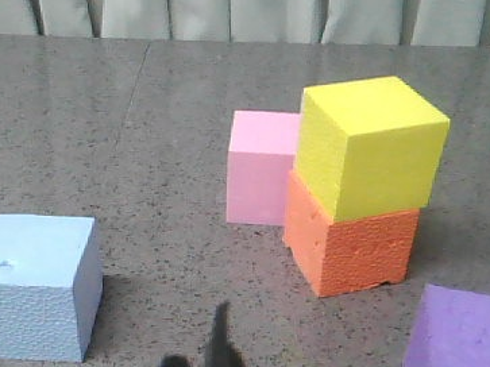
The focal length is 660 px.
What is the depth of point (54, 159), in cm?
55.7
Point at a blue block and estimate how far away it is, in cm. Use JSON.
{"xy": [30, 284], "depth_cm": 34.8}
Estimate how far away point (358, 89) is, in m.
0.394
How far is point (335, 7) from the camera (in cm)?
72.7
